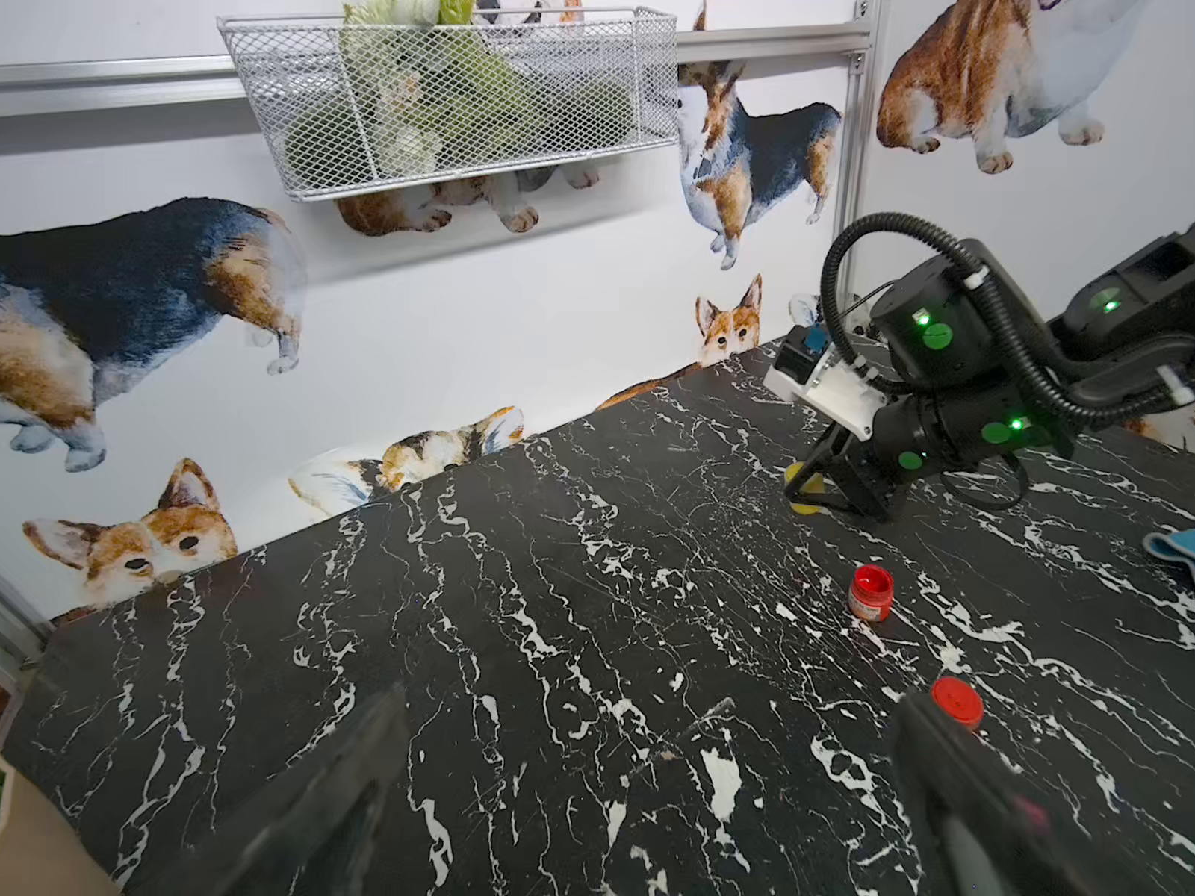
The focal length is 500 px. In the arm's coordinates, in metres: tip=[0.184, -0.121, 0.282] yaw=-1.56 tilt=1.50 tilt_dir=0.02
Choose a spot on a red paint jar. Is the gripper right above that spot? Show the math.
Red paint jar: at (873, 589)
Spot straight below the gripper: below the image
Gap right in the image ≈ 0.172 m
Gap up in the image ≈ 0.248 m
Image right, in the arm's axes = (cos(yaw), sin(yaw)) = (cos(-1.56), sin(-1.56)) = (0.011, -1.000)
Image up, in the arm's axes = (-sin(yaw), cos(yaw)) = (1.000, 0.011)
Move = gap right × image right + gap up × image up = 0.172 × (0.011, -1.000) + 0.248 × (1.000, 0.011) = (0.250, -0.169) m
Goal = tip + move = (0.184, -0.121) + (0.250, -0.169) = (0.434, -0.290) m
Distance to move = √(0.250² + (-0.169)²) = 0.302 m
Lined up (within 0.02 m)? 0.302 ≥ 0.02, so no
